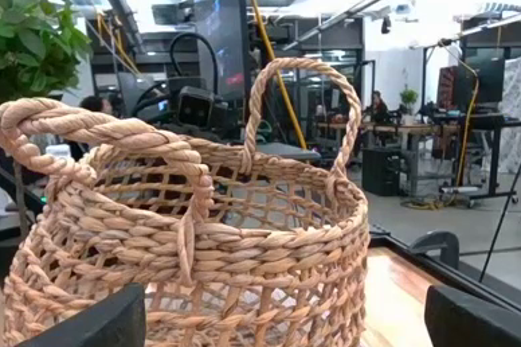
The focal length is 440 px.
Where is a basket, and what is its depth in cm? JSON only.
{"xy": [250, 242], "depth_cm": 24.7}
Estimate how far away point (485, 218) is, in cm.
399.6
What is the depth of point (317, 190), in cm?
44.2
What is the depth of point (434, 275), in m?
0.66
